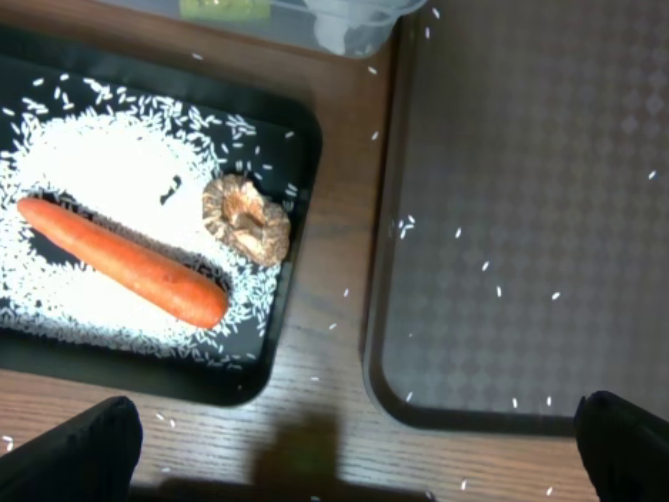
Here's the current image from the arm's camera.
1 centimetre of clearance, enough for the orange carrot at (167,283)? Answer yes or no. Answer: No
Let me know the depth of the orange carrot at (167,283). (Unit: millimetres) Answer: 275 millimetres
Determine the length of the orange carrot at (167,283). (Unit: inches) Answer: 5.5 inches
